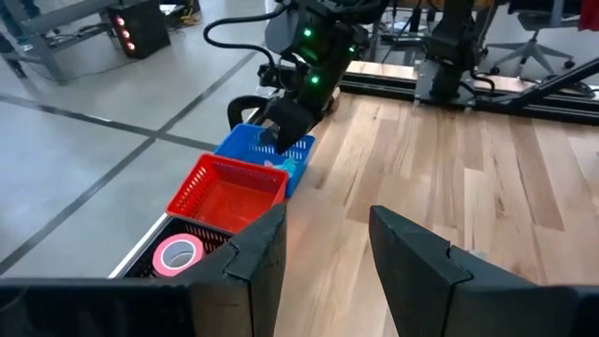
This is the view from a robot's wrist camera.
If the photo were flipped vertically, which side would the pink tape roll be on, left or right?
left
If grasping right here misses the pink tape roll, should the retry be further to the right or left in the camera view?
left
